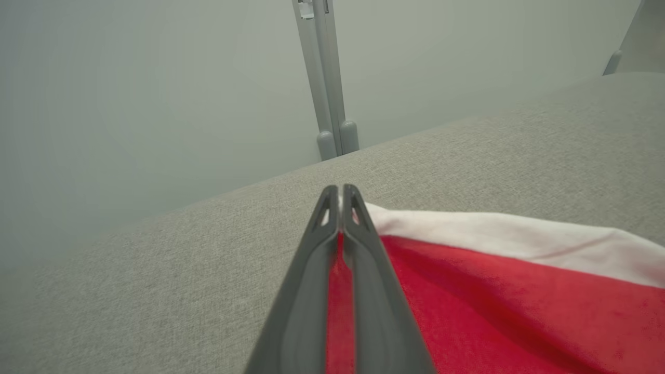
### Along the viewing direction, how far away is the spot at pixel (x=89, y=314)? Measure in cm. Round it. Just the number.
17

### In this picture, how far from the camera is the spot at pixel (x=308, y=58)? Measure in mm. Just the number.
484

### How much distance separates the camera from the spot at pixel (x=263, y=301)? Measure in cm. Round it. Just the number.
16

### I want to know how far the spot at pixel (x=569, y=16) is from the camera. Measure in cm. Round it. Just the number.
61

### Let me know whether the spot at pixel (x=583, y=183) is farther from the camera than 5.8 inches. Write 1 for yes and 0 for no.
1

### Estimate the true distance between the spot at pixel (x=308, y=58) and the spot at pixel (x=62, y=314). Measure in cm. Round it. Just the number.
48

